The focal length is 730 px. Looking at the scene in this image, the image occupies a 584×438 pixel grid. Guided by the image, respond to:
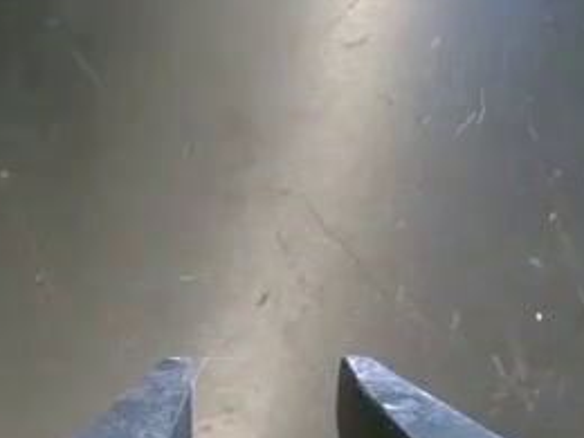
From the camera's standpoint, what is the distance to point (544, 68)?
28.7cm

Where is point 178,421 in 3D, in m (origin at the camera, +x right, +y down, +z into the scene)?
(-0.013, 0.023, 0.080)

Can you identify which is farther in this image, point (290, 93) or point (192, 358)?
point (290, 93)

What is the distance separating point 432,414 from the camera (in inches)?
3.38

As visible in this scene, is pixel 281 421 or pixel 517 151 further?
pixel 517 151

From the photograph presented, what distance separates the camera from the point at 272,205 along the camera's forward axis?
0.268m

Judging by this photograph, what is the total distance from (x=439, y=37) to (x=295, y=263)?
0.354ft

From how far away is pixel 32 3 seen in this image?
313mm

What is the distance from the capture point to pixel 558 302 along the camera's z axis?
249mm

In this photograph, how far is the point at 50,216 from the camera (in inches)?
10.62

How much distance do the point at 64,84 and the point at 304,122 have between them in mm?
100

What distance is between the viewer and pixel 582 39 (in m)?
0.291

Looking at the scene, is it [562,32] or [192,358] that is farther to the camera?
[562,32]

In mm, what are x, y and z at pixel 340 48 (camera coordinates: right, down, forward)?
(18, -66, 295)

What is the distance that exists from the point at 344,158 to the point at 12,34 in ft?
0.499

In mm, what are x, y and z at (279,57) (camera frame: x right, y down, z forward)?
(-6, -63, 295)

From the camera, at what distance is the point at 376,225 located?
0.263 metres

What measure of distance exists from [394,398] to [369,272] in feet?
0.545

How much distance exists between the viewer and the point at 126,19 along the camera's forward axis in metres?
0.306

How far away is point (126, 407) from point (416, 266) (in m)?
0.184

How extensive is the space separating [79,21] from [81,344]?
0.141m
